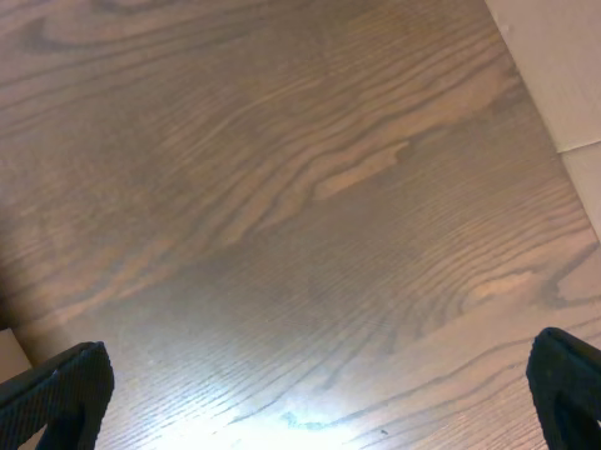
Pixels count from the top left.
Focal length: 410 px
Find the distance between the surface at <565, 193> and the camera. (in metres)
0.456 m
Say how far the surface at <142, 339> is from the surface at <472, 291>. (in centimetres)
35.0 cm
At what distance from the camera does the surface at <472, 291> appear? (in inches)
17.4 in
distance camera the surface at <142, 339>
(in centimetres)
40.6 cm
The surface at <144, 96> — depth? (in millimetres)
413 mm
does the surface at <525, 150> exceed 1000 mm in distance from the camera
No
